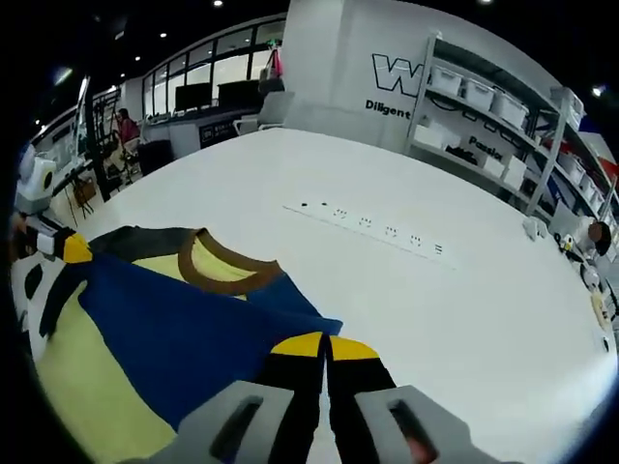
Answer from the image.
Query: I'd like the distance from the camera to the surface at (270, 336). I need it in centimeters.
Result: Roughly 14.8 cm
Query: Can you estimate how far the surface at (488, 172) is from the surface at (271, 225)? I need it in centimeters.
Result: Roughly 217.0 cm
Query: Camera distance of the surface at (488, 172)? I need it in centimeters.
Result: Roughly 142.0 cm
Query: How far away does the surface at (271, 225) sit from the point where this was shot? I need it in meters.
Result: Roughly 0.280 m
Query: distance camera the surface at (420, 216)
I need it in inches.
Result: Roughly 14.1 in
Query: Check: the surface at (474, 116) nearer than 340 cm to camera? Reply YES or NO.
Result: YES
